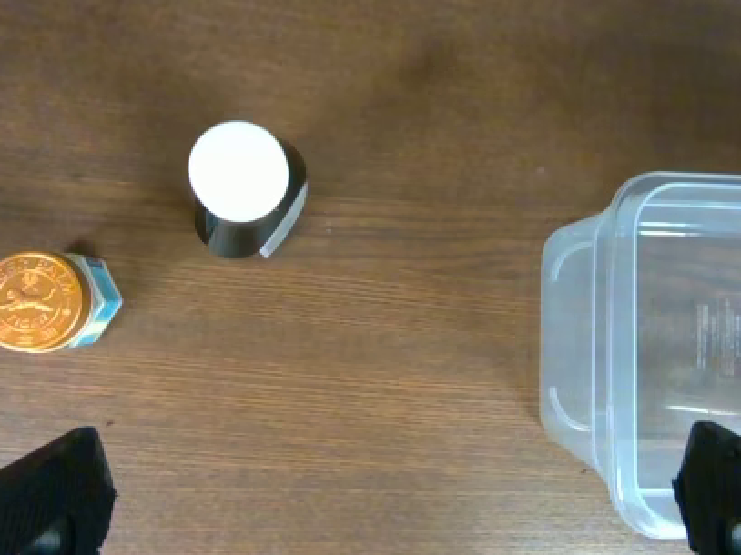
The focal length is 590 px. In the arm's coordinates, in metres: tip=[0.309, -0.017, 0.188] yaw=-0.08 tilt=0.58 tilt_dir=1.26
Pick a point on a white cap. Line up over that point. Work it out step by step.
White cap: at (239, 166)
Where the gripper would land: (337, 358)
Error right in the image ≈ -0.036 m
Error up in the image ≈ 0.067 m
Image right, in the arm's axes = (cos(yaw), sin(yaw)) = (cos(-0.08), sin(-0.08)) = (0.997, -0.080)
Image up, in the arm's axes = (-sin(yaw), cos(yaw)) = (0.080, 0.997)
Move = error right * image right + error up * image up = -0.036 * (0.997, -0.080) + 0.067 * (0.080, 0.997) = (-0.031, 0.070) m
Goal = tip + move = (0.309, -0.017) + (-0.031, 0.070) = (0.278, 0.053) m
Length of the move = sqrt((-0.031)^2 + 0.070^2) = 0.077 m
Lined up already (within 0.02 m)? 0.077 >= 0.02, so no
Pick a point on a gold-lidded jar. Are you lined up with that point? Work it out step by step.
Gold-lidded jar: at (37, 290)
Where the gripper would land: (337, 358)
Error right in the image ≈ -0.118 m
Error up in the image ≈ 0.030 m
Image right, in the arm's axes = (cos(yaw), sin(yaw)) = (cos(-0.08), sin(-0.08)) = (0.997, -0.080)
Image up, in the arm's axes = (-sin(yaw), cos(yaw)) = (0.080, 0.997)
Move = error right * image right + error up * image up = -0.118 * (0.997, -0.080) + 0.030 * (0.080, 0.997) = (-0.115, 0.039) m
Goal = tip + move = (0.309, -0.017) + (-0.115, 0.039) = (0.194, 0.022) m
Length of the move = sqrt((-0.115)^2 + 0.039^2) = 0.121 m
Lined up (within 0.02 m)? 0.121 >= 0.02, so no
